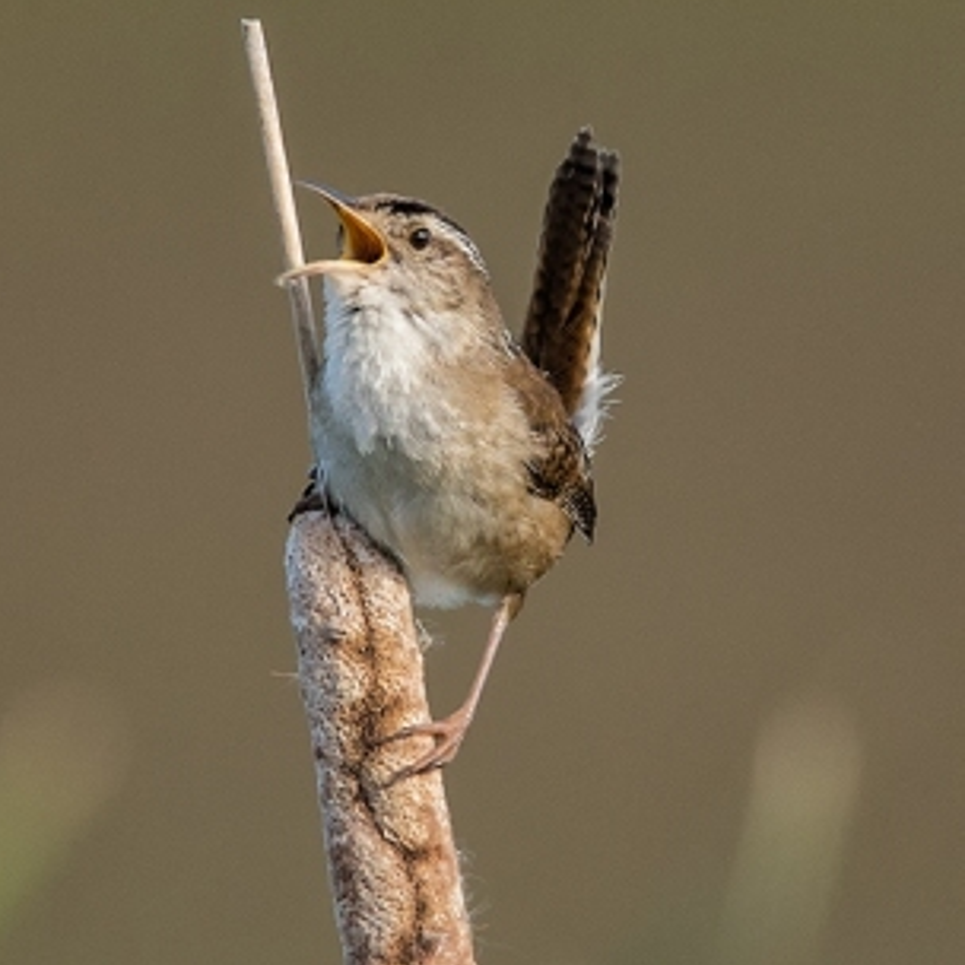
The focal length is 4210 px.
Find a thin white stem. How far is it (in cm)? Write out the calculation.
Pixel: (284, 201)
Edge pixels: (252, 20), (309, 404)
Size in pixels = sqrt((309 - 252)^2 + (404 - 20)^2) = 388 px
Actual size ≈ 5.4 cm
Depth = focal length * actual size / size in pixels = 4210 * 5.4 / 388 = 58.6 cm
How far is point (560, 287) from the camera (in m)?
0.88
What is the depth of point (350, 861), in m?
0.53
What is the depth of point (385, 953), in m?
0.52
